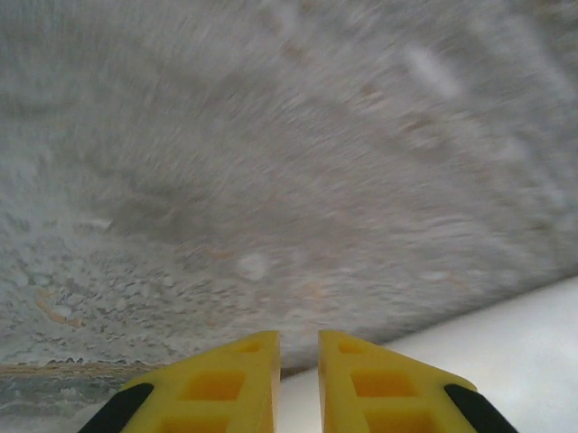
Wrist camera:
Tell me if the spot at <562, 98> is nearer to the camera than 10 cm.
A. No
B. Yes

A. No

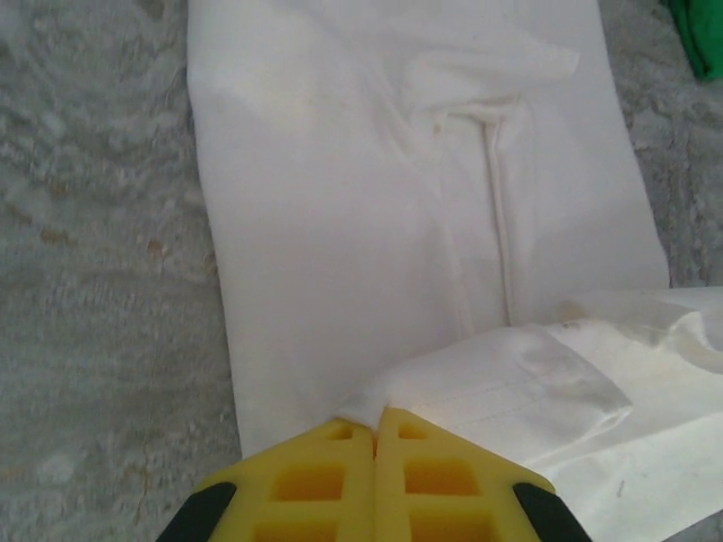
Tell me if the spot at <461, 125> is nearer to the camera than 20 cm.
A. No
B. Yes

A. No

